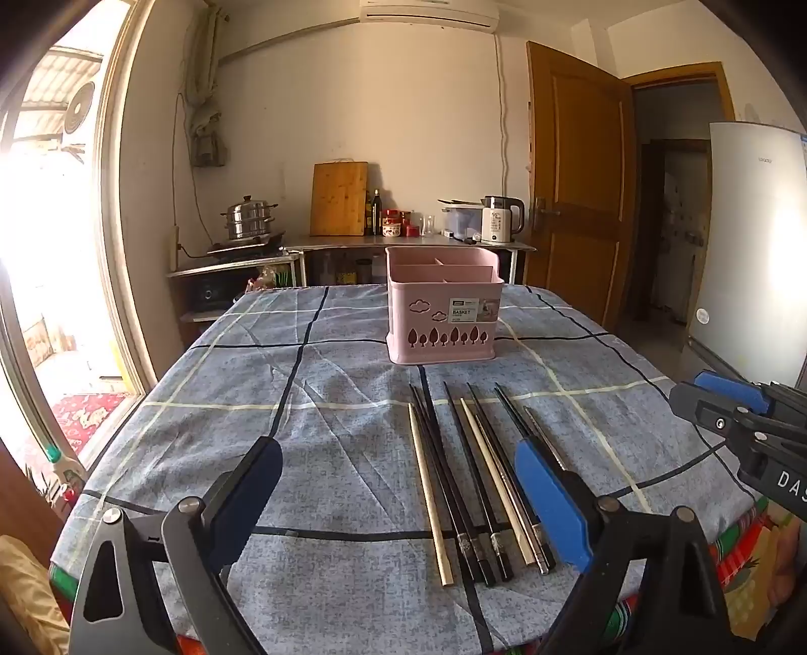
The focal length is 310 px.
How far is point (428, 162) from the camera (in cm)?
154.5
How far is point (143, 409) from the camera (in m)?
0.292
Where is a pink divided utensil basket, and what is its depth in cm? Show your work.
Location: (444, 308)
Endpoints: (388, 305), (500, 305)
Size in the image = 500 - 388 = 112 px
True size ≈ 14.6 cm
Distance from the camera = focal length × true size / size in the image = 310 × 14.6 / 112 = 40.4 cm
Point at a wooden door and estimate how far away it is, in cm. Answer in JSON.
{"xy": [575, 172], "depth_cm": 125.9}
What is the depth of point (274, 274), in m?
1.382
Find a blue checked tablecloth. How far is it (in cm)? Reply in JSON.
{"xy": [328, 403], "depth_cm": 32.7}
